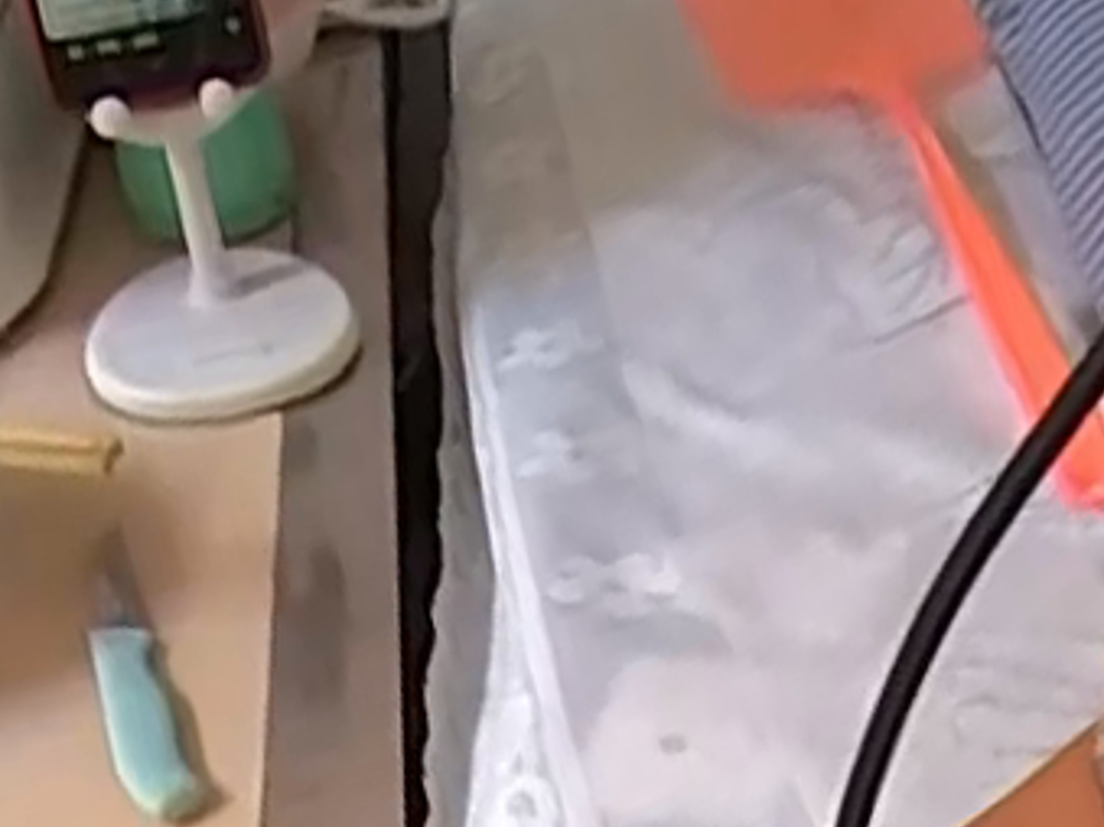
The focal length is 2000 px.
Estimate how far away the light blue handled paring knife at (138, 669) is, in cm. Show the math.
Edges: (100, 546), (195, 819)
True size parallel to the image plane ≈ 8.5 cm
Size in the image = sqrt((195 - 100)^2 + (819 - 546)^2) = 289 px
Distance = focal length * true size / size in the image = 2000 * 8.5 / 289 = 58.8 cm
